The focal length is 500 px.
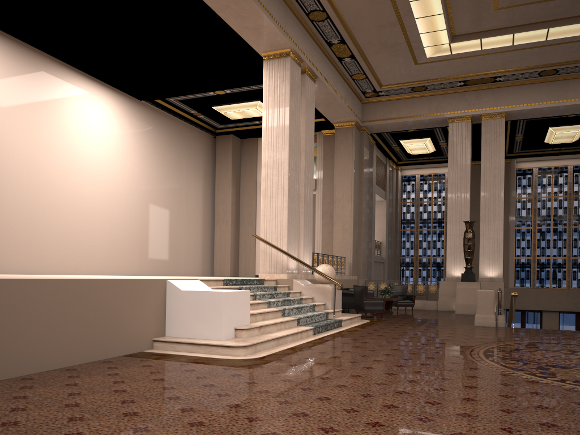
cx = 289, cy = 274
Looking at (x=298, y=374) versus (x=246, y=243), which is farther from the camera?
(x=246, y=243)

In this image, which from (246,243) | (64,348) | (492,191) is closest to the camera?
(64,348)

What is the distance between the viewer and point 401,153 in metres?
21.8

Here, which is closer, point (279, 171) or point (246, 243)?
point (279, 171)

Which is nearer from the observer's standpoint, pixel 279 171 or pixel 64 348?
pixel 64 348

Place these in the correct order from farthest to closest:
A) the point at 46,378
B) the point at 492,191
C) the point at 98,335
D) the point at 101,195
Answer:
the point at 492,191
the point at 101,195
the point at 98,335
the point at 46,378

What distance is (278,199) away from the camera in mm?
11778

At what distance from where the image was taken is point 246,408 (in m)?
3.89

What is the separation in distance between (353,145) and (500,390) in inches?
532

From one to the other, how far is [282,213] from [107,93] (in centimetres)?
659

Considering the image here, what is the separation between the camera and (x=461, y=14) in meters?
12.1

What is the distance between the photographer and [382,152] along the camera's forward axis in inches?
830

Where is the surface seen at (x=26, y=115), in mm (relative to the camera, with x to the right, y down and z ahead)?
(-6153, -3723, 11646)

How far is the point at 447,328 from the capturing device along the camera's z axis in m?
10.5

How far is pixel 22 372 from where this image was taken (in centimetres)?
497

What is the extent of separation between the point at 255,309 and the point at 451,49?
9783 millimetres

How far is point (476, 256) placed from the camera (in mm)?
22423

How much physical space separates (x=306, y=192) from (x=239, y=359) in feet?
24.3

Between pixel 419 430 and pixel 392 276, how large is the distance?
20.5 meters

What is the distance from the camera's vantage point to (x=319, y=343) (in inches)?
306

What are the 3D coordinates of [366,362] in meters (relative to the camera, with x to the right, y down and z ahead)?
(0.94, 1.07, 6.12)

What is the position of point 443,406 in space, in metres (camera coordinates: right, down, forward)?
(1.25, 1.07, 4.05)

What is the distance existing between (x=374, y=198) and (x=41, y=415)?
17.5 meters
